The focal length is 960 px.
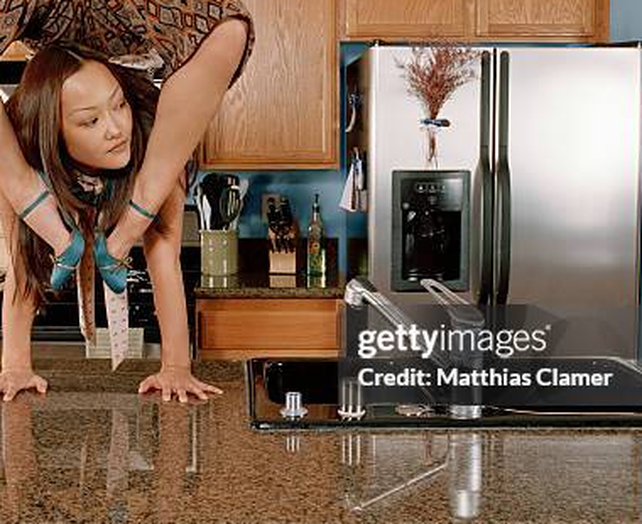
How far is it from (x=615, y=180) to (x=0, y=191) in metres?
2.56

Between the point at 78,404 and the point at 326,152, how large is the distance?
2.43 m

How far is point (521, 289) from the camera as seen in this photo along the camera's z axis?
3.55 m

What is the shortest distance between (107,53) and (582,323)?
2.46m

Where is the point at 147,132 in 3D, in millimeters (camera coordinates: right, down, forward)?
(-287, -214, 1561)

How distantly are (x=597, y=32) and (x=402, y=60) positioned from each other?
38.2 inches

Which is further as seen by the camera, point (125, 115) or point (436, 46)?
point (436, 46)

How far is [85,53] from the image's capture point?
1.48m

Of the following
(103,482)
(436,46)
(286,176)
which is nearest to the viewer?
(103,482)

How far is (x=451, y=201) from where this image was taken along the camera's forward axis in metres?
3.53

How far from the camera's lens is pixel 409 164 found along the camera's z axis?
11.5 feet

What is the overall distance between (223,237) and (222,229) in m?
0.04

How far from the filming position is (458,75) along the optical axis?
3453mm

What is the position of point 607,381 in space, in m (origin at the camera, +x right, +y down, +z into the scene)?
(0.51, 0.21, 1.78)

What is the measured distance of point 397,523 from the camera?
1173 mm

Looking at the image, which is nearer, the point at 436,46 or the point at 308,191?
the point at 436,46

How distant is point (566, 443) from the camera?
4.91 ft

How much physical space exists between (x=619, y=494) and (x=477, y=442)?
254 mm

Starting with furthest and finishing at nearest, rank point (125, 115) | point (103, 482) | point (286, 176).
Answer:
point (286, 176) → point (125, 115) → point (103, 482)

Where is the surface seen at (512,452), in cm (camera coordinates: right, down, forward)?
(28, 28, 145)

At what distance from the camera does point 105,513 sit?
1175 millimetres

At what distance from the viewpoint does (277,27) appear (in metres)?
3.84

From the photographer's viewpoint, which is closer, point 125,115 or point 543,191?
point 125,115
